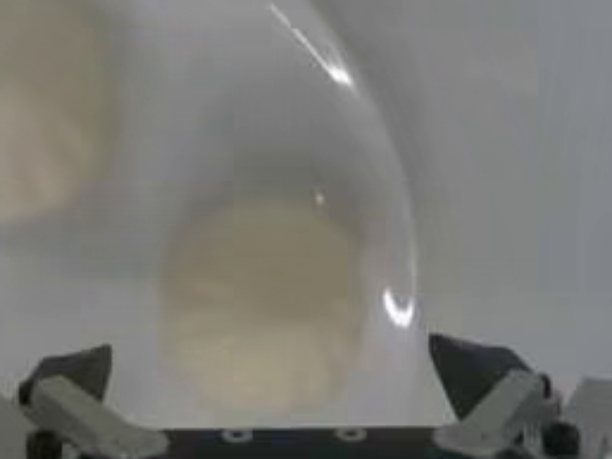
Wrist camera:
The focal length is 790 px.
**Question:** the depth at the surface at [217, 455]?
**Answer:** Roughly 160 mm.

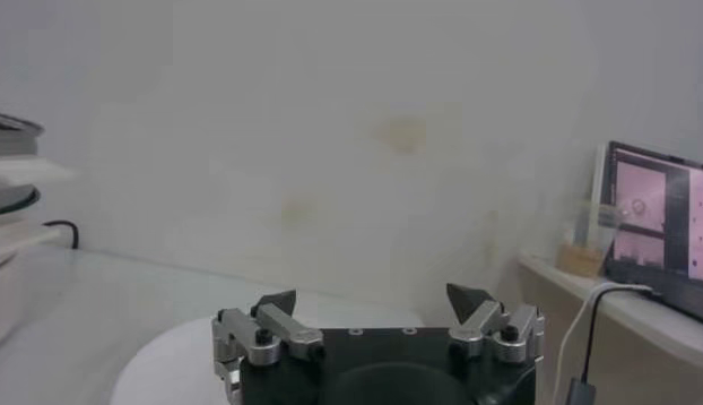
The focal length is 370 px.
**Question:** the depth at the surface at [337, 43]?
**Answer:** Roughly 621 mm.

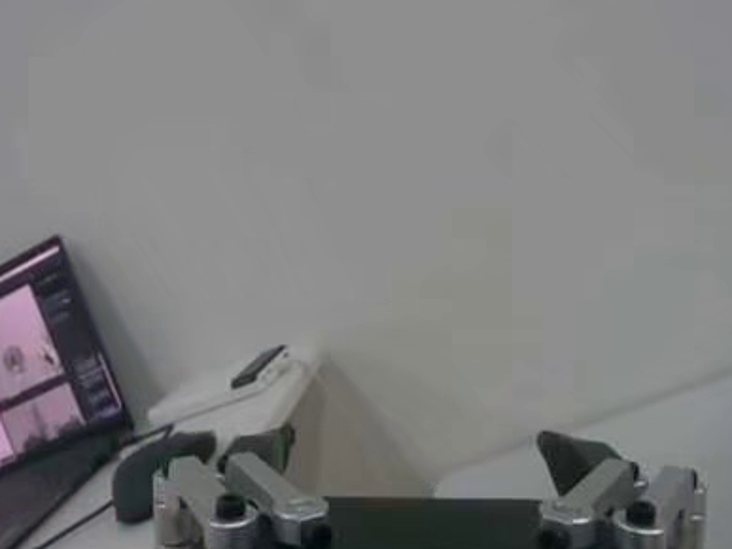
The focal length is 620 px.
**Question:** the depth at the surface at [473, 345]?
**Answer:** Roughly 692 mm.

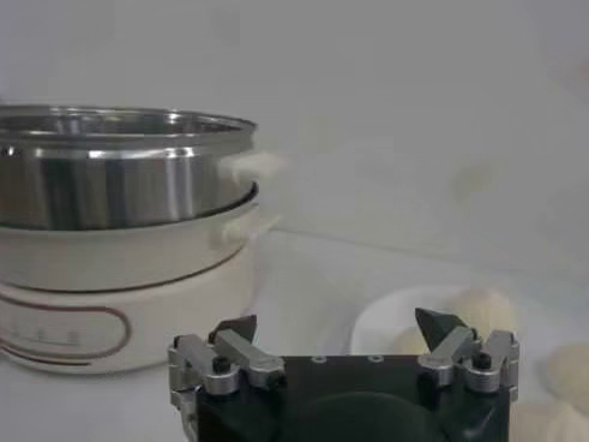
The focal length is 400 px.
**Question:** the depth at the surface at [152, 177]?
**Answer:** Roughly 312 mm.

